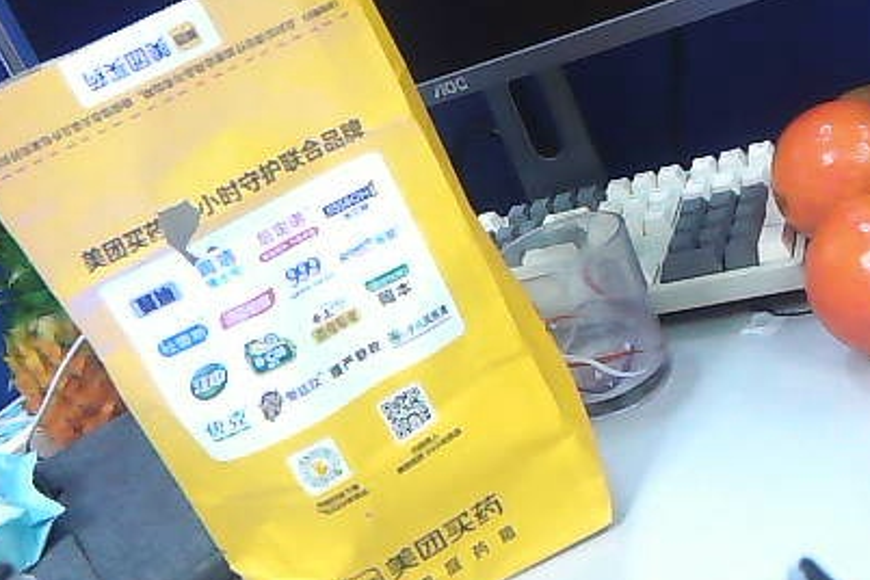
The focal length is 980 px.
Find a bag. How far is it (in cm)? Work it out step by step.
Pixel: (282, 330)
Endpoints: (128, 400), (473, 215)
Span in pixels = √((473 − 128)² + (400 − 215)²) = 391 px
Real span ≈ 15.3 cm
Depth = focal length × real span / span in pixels = 980 × 15.3 / 391 = 38.3 cm
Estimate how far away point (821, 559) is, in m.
0.368
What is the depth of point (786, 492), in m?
0.410
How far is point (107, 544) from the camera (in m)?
0.560
